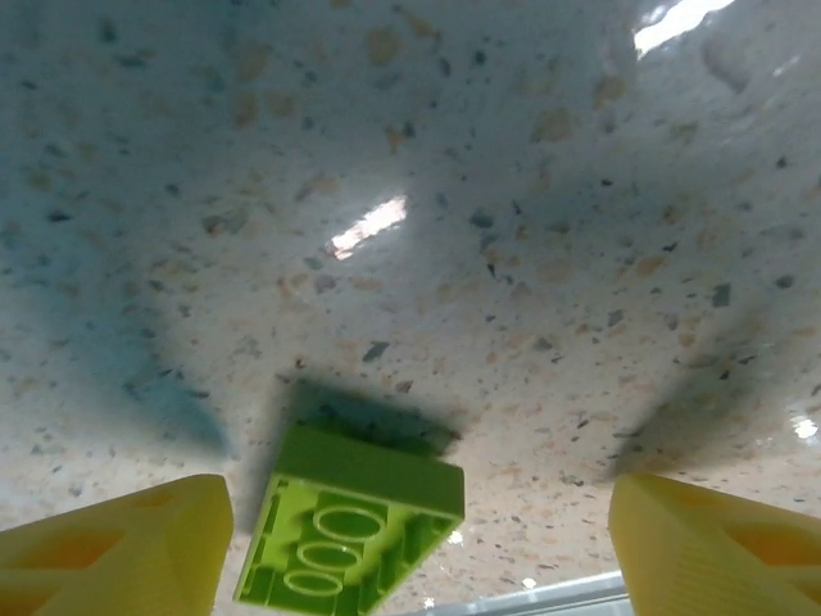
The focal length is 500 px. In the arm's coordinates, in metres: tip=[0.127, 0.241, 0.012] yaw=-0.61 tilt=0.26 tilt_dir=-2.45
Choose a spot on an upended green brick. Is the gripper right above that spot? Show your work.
Upended green brick: pixel (354, 513)
Going straight down, the gripper lands at: (419, 499)
Error right in the picture ≈ -0.012 m
Error up in the picture ≈ 0.000 m
Picture right, in the arm's axes = (cos(yaw), sin(yaw)) = (cos(-0.61), sin(-0.61)) = (0.820, -0.573)
Picture up, in the arm's axes = (-sin(yaw), cos(yaw)) = (0.573, 0.820)
Move = error right × picture right + error up × picture up = -0.012 × (0.820, -0.573) + 0.000 × (0.573, 0.820) = (-0.010, 0.007) m
Goal = tip + move = (0.127, 0.241) + (-0.010, 0.007) = (0.117, 0.248) m
Length of the move = √((-0.010)² + 0.007²) = 0.012 m
Lined up (within 0.02 m)? 0.012 < 0.02, so yes
